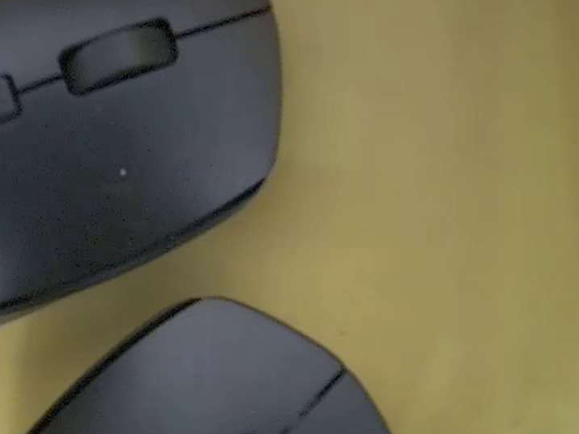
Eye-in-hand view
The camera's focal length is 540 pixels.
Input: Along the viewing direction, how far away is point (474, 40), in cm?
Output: 10.3 cm
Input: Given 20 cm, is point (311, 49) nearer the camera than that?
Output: yep
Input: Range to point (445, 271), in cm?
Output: 10.2 cm
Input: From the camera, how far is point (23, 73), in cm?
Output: 8.4 cm
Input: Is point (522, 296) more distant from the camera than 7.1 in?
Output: nope
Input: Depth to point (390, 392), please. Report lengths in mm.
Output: 103 mm
